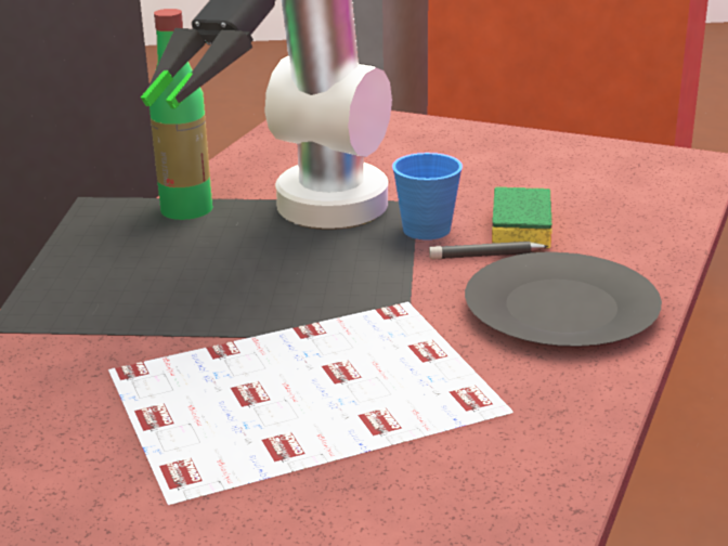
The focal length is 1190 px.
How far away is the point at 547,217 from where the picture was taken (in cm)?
127.7

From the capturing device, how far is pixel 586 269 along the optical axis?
1.210 m

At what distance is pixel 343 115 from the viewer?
1.261m

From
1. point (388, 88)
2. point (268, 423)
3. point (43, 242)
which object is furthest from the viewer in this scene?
point (43, 242)

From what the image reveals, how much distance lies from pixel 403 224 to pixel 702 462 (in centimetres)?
92.0

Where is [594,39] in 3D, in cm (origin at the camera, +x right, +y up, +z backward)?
(45.8, 46.4, -237.1)

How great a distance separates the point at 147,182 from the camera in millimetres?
1872

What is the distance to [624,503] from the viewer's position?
6.184ft

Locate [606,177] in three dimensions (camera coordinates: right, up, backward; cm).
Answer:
(29.3, 11.6, -144.6)

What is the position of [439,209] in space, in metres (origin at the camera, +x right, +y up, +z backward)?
(0.081, 0.068, -1.278)

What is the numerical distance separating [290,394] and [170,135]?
40.7 centimetres

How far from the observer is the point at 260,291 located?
120.0cm

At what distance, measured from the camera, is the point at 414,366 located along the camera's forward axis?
1068 mm

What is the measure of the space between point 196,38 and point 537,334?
41.6cm

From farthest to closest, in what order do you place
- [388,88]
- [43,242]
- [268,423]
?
[43,242] → [388,88] → [268,423]

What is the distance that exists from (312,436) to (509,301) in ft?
0.934

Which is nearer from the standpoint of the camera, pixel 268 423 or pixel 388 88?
pixel 268 423

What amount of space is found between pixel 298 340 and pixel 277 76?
0.337 m

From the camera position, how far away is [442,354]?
1086 mm

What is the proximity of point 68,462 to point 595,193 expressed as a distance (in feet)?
2.366

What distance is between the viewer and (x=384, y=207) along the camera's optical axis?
1.353m
